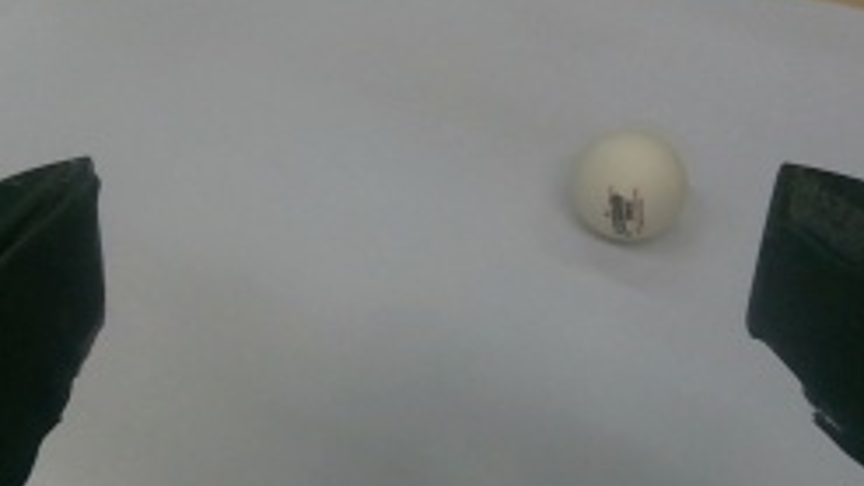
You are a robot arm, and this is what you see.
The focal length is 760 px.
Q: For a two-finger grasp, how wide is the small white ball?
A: Maybe 3.9 cm.
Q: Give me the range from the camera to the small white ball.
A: 26.3 cm or so.
